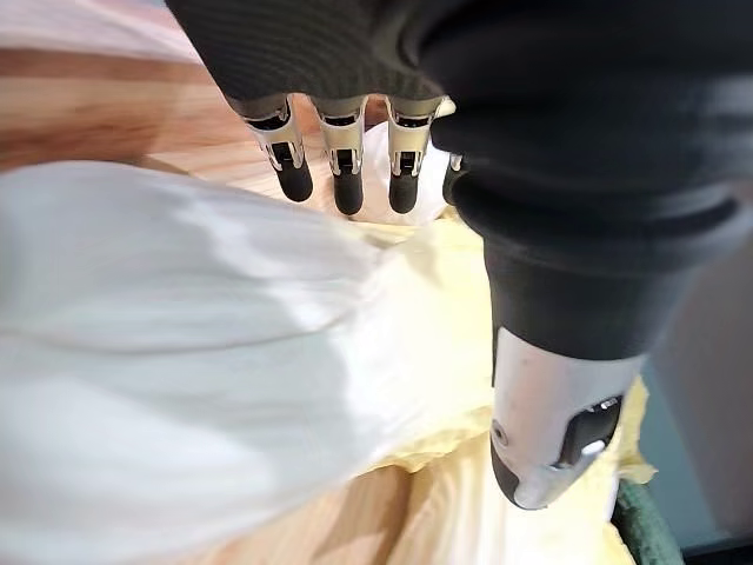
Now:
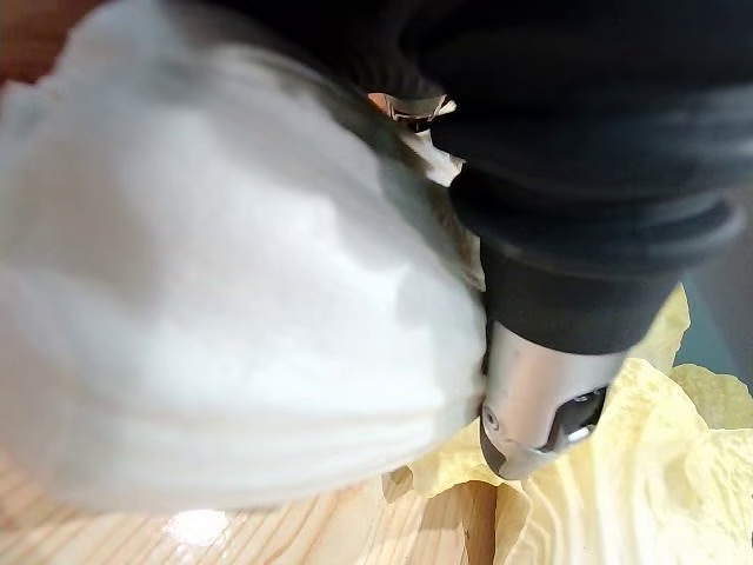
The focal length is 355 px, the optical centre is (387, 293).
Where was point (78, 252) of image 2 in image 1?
out of view
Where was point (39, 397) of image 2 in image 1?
out of view
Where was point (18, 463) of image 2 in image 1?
out of view
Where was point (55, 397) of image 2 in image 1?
out of view
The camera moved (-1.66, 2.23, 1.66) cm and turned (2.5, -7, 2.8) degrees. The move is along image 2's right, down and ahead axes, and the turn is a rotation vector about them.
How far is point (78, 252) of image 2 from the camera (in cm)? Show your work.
In image 1: out of view, so can't triangulate
Estimated depth ≈ 6.1 cm
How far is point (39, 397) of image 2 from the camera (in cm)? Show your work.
In image 1: out of view, so can't triangulate
Estimated depth ≈ 6.5 cm
